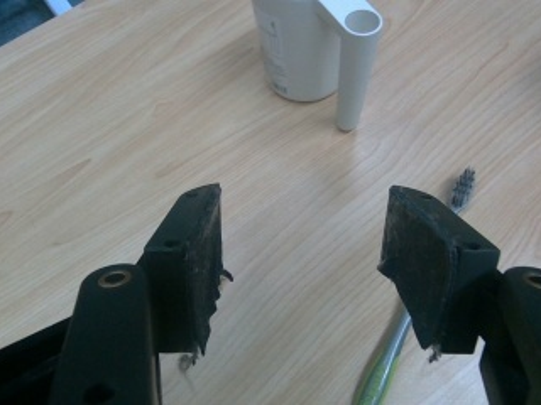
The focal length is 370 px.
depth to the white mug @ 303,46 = 251 millimetres.
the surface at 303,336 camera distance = 229 millimetres.
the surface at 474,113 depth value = 290 millimetres.
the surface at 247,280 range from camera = 247 millimetres.
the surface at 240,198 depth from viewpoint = 275 millimetres.
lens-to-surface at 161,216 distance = 274 millimetres.
